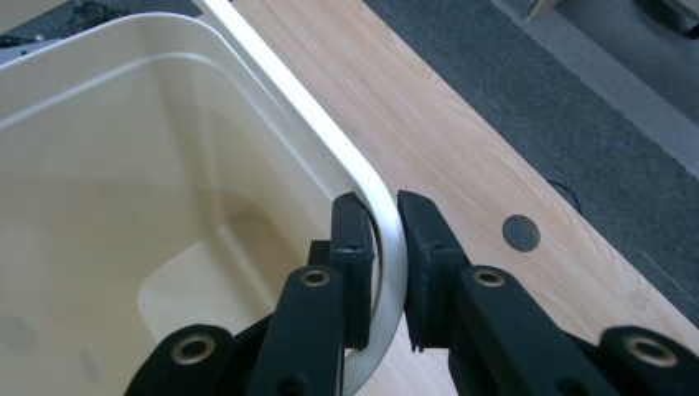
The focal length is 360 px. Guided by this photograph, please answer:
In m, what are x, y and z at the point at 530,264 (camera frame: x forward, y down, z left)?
(0.442, 0.083, -0.224)

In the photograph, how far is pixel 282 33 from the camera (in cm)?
55.6

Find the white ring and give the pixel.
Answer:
[363, 190]

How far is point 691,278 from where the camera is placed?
1094mm

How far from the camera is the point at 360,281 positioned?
77 millimetres

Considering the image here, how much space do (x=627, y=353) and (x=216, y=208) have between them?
31.5 centimetres

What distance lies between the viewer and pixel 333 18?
1.887 feet

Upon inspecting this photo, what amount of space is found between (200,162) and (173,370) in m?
0.23

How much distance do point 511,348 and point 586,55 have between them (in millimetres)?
1739

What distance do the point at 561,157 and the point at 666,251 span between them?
42.4 cm

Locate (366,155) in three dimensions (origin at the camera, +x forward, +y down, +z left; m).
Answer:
(0.483, -0.056, -0.024)

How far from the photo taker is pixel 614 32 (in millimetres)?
1467

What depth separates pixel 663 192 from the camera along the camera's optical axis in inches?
47.27

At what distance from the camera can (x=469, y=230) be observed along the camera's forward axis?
1.489 feet

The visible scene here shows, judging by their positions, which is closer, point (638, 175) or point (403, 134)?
point (403, 134)

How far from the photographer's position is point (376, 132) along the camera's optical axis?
49.9cm

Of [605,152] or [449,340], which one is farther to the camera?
[605,152]

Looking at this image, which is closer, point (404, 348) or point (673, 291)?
point (404, 348)
